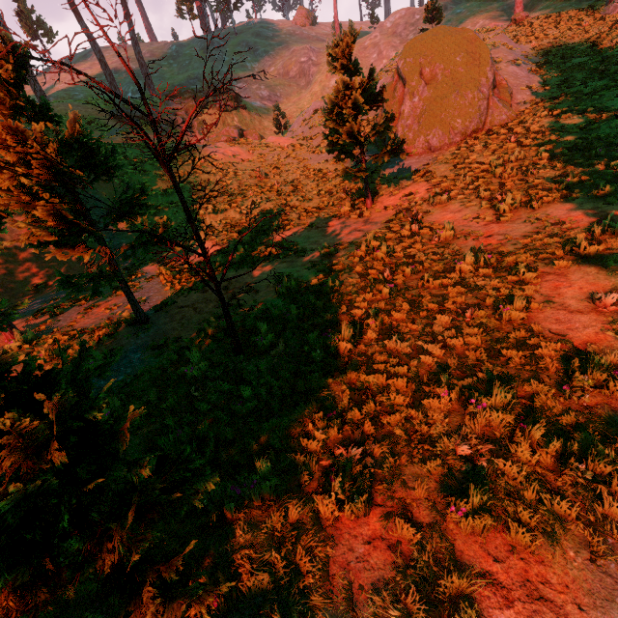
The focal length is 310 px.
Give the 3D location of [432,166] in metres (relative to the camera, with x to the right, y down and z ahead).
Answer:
(5.50, -6.36, 13.80)

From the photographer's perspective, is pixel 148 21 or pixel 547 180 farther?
pixel 148 21

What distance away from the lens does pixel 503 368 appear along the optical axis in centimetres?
476

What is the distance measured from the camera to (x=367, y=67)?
128 ft

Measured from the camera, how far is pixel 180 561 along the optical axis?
242 cm

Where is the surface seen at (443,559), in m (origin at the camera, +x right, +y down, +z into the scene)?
(1.35, 2.51, 3.09)

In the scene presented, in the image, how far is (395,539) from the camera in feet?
10.8

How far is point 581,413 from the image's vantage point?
398cm

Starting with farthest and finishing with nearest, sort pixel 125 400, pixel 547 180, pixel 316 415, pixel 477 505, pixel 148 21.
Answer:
pixel 148 21 → pixel 547 180 → pixel 125 400 → pixel 316 415 → pixel 477 505

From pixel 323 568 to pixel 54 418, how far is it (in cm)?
296

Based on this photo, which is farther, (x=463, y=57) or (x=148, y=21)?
(x=148, y=21)

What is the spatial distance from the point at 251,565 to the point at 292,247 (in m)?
9.84

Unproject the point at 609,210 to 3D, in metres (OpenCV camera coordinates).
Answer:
(7.32, -2.38, 7.52)

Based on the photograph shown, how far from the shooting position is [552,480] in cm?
353

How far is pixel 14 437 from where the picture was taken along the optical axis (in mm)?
1560

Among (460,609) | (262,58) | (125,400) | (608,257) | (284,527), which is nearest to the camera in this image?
(460,609)

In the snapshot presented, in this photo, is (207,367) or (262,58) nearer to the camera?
(207,367)

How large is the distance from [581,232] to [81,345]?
969 cm

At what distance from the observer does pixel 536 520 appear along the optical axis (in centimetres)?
325

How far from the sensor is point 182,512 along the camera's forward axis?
2.77m

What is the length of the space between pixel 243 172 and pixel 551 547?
2031cm

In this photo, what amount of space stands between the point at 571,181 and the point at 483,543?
10417 mm

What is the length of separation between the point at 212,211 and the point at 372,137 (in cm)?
857
